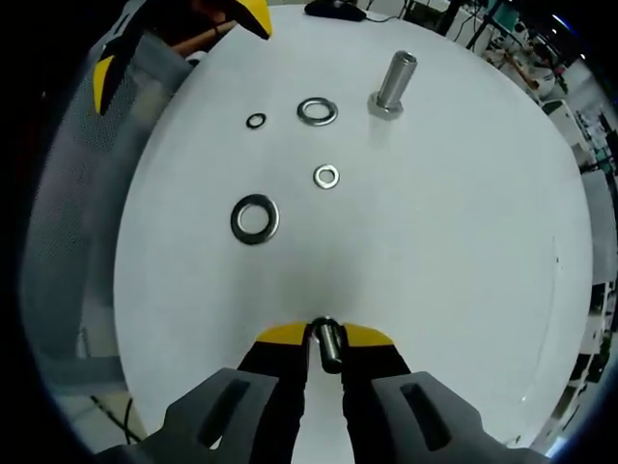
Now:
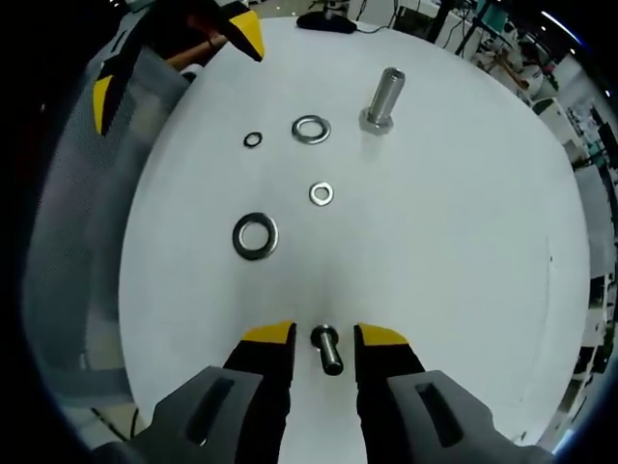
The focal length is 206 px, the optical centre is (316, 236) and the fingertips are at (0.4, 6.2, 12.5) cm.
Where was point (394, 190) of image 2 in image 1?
[403, 177]
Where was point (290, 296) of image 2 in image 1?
[291, 284]
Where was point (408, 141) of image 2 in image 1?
[418, 128]
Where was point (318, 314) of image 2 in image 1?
[319, 304]
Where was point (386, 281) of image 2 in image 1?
[392, 272]
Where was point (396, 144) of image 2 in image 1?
[405, 130]
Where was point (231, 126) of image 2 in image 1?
[234, 109]
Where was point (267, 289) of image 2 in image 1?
[268, 276]
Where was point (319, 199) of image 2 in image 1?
[323, 182]
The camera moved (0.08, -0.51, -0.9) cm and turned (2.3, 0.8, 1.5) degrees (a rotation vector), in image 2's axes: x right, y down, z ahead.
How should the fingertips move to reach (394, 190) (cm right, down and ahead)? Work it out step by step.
Match in image 1: (403, 177)
Lens distortion: small
Without the rotation = (403, 177) rotated by (-2.3, -0.8, -1.5) degrees = (397, 184)
Shift in y = 184 − 190 = -6 px, too small to triangulate
Estimated depth ≈ 16.2 cm
Right of the camera ≈ 6.6 cm
Down from the camera ≈ -3.9 cm
Offset = (right, down, depth) − fingertips = (6.6, -3.9, 16.2) − (0.4, 6.2, 12.5) = (6.2, -10.1, 3.7) cm
Between the fingers? no
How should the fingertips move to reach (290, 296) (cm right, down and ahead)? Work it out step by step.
Match in image 1: (291, 284)
Lens distortion: small
Without the rotation = (291, 284) rotated by (-2.3, -0.8, -1.5) degrees = (289, 294)
Shift in y = 294 − 296 = -2 px, too small to triangulate
Estimated depth ≈ 14.3 cm
Right of the camera ≈ -1.9 cm
Down from the camera ≈ 4.3 cm
Offset = (right, down, depth) − fingertips = (-1.9, 4.3, 14.3) − (0.4, 6.2, 12.5) = (-2.3, -1.9, 1.8) cm
Between the fingers? no
